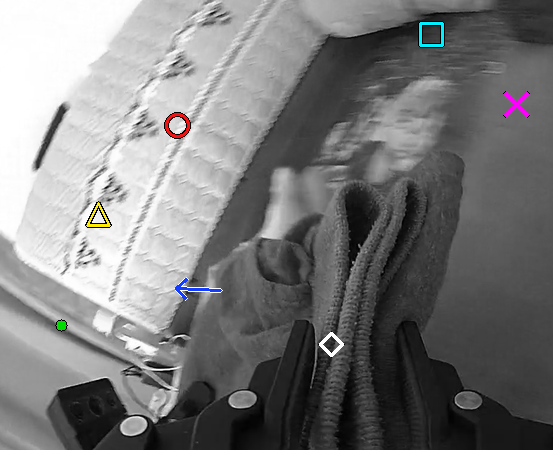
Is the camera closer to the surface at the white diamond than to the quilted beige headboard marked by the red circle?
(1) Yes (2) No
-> 1
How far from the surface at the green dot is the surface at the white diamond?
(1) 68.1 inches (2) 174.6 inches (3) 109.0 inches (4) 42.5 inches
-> 4
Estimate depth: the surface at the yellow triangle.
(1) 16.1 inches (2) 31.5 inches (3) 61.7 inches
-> 2
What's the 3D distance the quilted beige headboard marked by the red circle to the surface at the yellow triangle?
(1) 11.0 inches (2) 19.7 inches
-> 1
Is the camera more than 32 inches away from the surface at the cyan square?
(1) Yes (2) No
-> 2
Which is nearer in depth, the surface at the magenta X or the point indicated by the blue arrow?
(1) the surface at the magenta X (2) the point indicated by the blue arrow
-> 1
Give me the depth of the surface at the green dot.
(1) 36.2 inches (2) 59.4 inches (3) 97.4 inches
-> 1
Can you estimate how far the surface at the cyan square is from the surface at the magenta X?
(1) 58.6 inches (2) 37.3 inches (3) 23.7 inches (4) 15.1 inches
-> 4
